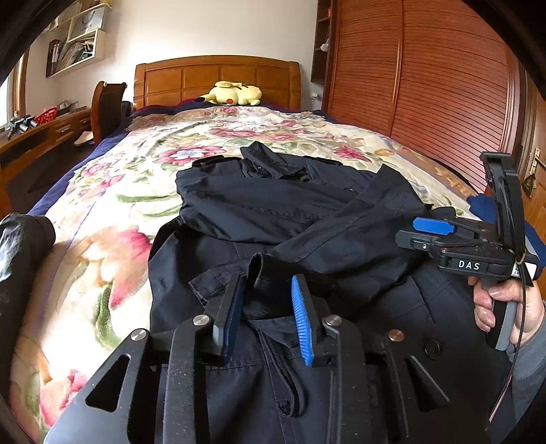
the surface at (392,239) depth value (inches) = 8.2
far object the surface at (365,239) vs the surface at (156,219) = surface at (156,219)
sensor-to-surface at (295,67) distance (inches) = 58.8
the surface at (354,236) range from camera (inches) = 8.1
the surface at (291,244) distance from lens (inches) = 8.3
estimated depth of the surface at (341,333) (inches) = 2.7
